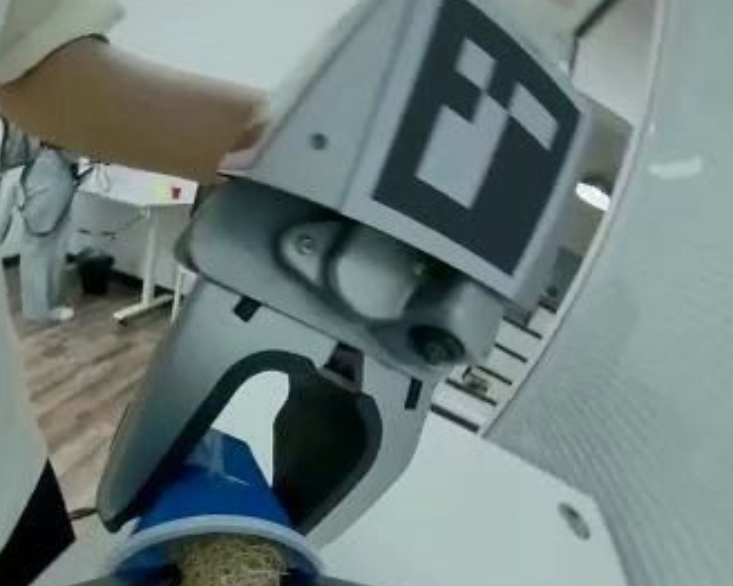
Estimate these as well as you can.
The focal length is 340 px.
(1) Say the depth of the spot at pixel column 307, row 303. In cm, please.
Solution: 11.6 centimetres
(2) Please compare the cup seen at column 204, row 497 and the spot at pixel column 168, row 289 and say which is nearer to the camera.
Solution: the cup seen at column 204, row 497
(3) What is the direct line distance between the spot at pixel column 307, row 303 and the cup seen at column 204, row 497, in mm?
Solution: 72 millimetres
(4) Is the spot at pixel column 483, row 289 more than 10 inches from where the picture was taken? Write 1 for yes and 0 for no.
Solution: 0
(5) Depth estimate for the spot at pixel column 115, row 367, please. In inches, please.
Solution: 48.1 inches
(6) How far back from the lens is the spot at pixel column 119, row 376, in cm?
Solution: 118.8 centimetres
